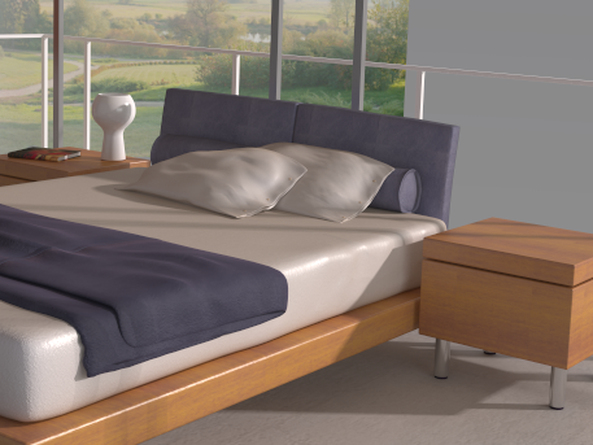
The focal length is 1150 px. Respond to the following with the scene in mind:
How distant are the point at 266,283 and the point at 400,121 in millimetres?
1489

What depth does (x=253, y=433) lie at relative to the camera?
3938mm

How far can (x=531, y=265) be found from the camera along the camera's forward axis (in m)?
4.15

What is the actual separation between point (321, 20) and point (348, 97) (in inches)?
72.7

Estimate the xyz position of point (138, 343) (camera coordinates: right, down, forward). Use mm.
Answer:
(-452, 344, 3335)

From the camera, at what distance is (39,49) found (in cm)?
2398

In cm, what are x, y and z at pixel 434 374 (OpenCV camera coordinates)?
(54, 60, 455)

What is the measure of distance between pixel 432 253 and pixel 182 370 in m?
1.23

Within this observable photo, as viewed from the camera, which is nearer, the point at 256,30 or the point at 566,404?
the point at 566,404

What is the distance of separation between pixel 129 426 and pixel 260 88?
2214 cm

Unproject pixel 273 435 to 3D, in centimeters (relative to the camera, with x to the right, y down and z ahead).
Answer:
(-8, 72, 393)

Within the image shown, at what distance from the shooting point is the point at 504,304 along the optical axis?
4.24 meters

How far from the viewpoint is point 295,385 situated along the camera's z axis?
4.41 m

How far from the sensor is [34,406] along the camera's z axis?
3126 millimetres

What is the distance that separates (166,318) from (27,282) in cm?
46

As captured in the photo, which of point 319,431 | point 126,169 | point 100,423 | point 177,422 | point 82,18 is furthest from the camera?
point 82,18

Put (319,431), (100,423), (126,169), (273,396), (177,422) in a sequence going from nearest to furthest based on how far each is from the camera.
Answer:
(100,423) < (177,422) < (319,431) < (273,396) < (126,169)

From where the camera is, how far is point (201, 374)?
3.59 m

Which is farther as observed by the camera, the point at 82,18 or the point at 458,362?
the point at 82,18

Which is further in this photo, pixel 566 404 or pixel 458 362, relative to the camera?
pixel 458 362

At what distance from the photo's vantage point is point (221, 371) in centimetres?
362

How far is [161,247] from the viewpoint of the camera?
4015 millimetres

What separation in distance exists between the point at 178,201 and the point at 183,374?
1.45m
